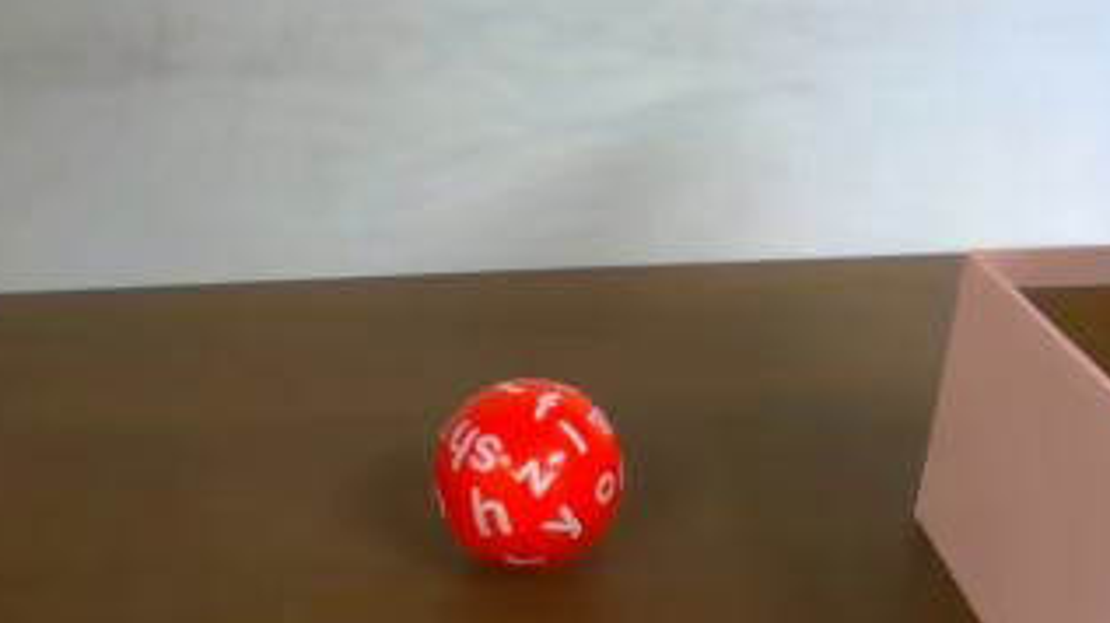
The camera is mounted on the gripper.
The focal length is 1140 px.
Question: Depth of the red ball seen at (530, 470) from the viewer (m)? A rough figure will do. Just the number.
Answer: 0.37

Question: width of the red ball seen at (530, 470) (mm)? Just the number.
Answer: 62

